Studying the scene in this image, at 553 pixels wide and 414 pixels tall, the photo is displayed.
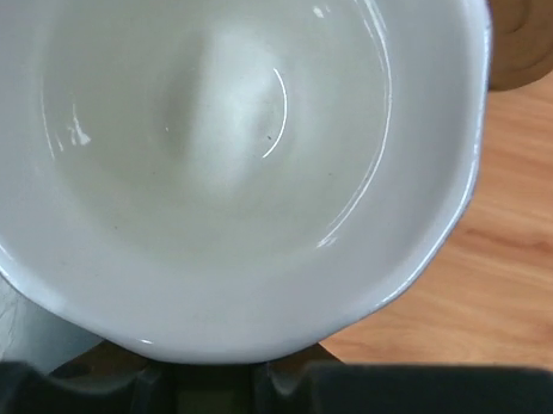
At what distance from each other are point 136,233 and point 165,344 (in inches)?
0.89

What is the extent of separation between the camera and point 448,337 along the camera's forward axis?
0.312 meters

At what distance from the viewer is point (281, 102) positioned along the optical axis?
0.353 feet

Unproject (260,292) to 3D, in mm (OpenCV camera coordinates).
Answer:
(-3, 15, 81)

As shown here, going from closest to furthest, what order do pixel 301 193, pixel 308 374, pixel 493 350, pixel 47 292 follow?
pixel 308 374 → pixel 47 292 → pixel 301 193 → pixel 493 350

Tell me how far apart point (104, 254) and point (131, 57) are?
0.044 meters

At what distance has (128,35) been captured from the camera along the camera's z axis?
0.309 ft

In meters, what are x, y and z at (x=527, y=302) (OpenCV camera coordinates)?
(0.170, 0.065, 0.324)

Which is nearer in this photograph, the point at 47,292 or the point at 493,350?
the point at 47,292

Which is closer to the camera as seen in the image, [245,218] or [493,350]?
[245,218]

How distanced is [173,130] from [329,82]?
0.036 m

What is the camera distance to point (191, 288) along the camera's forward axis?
81 millimetres

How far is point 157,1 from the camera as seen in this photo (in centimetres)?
9.4

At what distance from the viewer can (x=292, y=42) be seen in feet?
0.331

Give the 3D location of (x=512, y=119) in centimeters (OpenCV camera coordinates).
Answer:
(15.8, -5.8, 32.4)

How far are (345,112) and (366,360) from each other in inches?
9.44

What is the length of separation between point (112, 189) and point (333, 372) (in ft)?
0.222

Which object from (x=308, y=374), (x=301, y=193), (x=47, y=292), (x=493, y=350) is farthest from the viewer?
(x=493, y=350)

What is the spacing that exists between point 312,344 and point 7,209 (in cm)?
5.4

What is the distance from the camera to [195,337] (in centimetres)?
7.5

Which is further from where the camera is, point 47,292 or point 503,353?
point 503,353

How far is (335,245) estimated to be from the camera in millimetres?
84

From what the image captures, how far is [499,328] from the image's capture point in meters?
0.320
